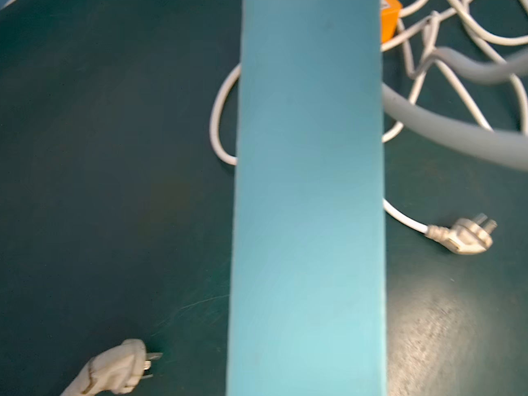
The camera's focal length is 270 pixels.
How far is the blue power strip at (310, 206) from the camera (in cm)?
6.6
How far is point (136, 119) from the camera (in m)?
0.26
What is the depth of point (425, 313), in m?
0.26
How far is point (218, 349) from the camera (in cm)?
22.5
